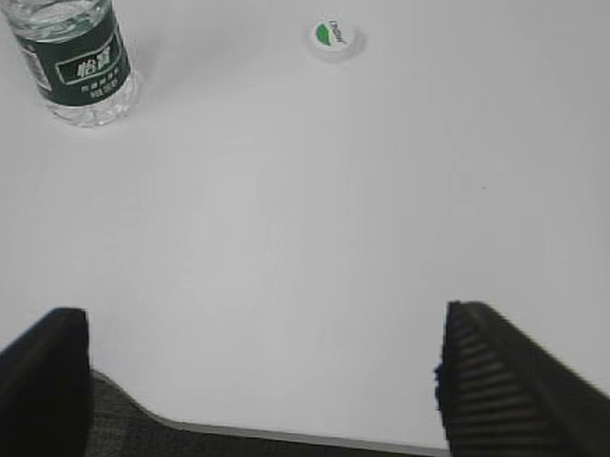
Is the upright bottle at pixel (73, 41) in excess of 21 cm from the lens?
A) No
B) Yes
B
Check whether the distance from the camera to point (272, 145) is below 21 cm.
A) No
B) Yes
A
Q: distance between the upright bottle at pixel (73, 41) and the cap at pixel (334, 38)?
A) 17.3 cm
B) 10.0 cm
A
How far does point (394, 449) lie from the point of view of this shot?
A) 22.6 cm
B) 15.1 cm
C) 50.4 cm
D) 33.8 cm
D
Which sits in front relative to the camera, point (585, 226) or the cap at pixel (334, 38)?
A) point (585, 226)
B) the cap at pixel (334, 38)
A
